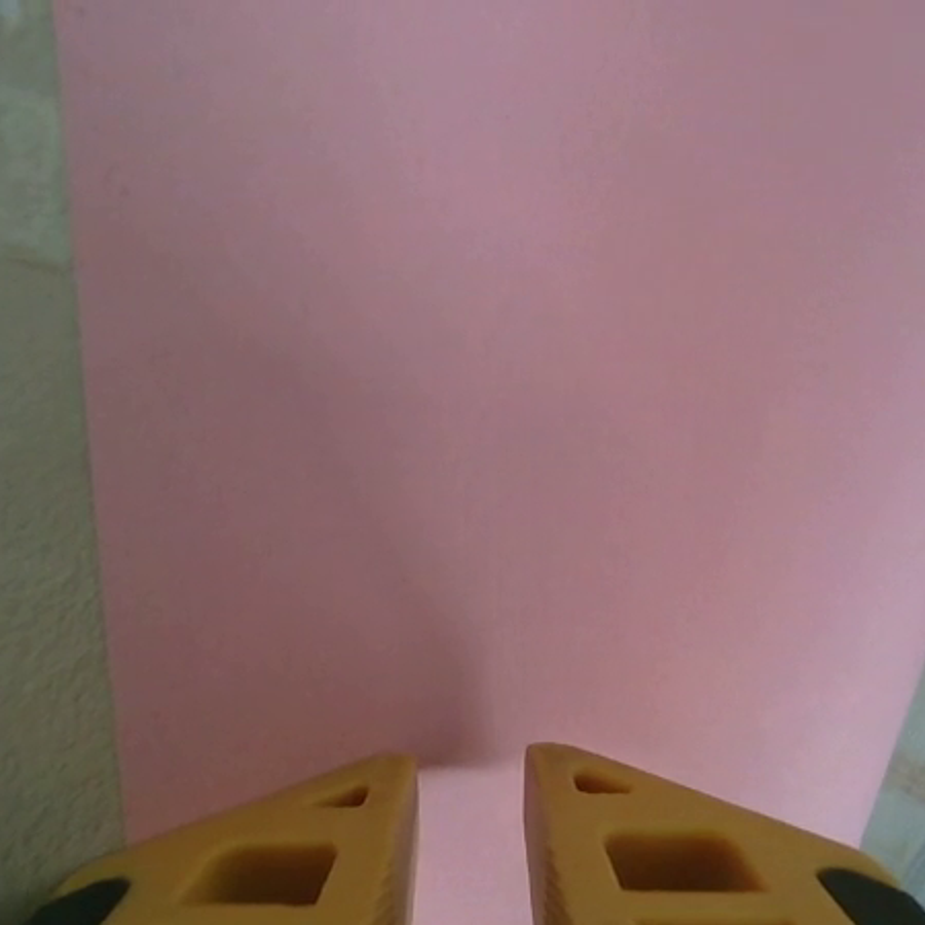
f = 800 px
(1) Please check if the fingers are aligned to the sheet at (547, 368) within 1 in. Answer yes or no.
Solution: No.
(2) distance camera the sheet at (547, 368)
Solution: 3.4 in.
